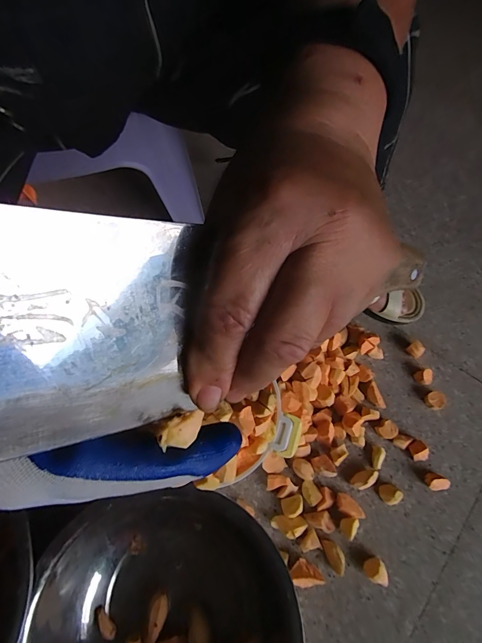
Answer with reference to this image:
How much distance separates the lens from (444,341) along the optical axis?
64.7cm

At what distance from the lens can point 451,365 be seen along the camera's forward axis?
630 mm

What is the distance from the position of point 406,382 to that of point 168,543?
1.574ft

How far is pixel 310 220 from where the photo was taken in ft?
0.34

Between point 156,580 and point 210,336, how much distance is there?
0.57m

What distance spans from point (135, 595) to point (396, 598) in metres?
0.39

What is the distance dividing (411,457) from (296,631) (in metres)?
0.31

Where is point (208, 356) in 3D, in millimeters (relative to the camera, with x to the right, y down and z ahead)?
(-11, 12, 119)

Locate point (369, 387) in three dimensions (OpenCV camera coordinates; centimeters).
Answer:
(22.5, 11.6, 60.7)

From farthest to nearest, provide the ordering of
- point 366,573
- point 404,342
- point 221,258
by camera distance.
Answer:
point 404,342 → point 366,573 → point 221,258

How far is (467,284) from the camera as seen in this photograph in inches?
27.10

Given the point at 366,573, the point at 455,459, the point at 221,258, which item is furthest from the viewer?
the point at 455,459

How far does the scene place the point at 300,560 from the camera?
20.48 inches

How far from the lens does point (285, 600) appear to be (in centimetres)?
42.1

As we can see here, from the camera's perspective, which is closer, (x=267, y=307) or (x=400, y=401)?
(x=267, y=307)

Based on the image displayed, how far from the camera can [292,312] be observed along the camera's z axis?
10.5 centimetres

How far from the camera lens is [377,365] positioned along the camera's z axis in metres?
0.63

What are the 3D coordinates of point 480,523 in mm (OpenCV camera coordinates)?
(378, 319, 544)

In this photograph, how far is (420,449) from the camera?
55.9 cm

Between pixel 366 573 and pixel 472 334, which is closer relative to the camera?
pixel 366 573

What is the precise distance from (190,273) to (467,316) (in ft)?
2.33

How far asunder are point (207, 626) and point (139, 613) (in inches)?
4.03

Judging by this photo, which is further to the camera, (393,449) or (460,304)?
(460,304)
